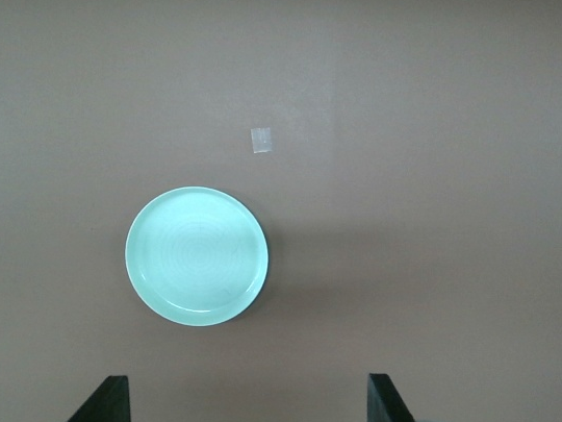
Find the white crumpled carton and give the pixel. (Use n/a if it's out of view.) n/a
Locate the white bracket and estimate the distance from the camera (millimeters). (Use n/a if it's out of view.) n/a
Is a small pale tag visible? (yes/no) yes
